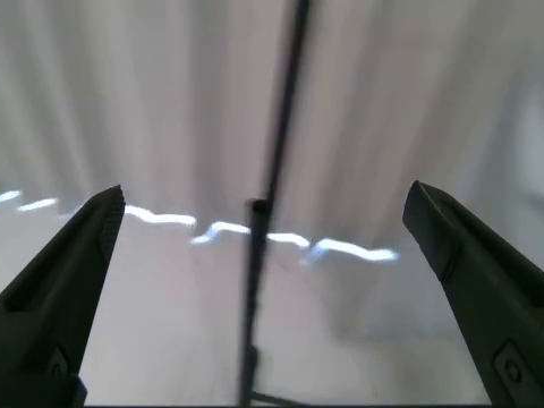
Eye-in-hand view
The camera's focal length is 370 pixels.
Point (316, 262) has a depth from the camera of 1.35 m.
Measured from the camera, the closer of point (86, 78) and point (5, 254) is point (86, 78).
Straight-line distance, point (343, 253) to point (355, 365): 0.41 m.
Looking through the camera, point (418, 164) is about 1.18 m away.
